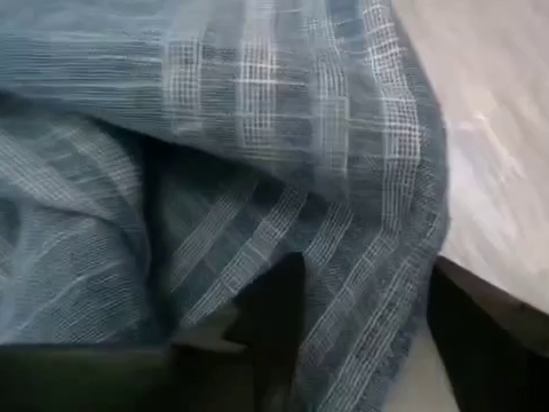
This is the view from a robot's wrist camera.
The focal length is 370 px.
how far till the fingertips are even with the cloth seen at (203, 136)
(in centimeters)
0.5 cm
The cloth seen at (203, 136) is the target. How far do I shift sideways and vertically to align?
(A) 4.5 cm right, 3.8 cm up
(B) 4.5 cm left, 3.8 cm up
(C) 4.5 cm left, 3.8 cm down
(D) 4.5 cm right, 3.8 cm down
B
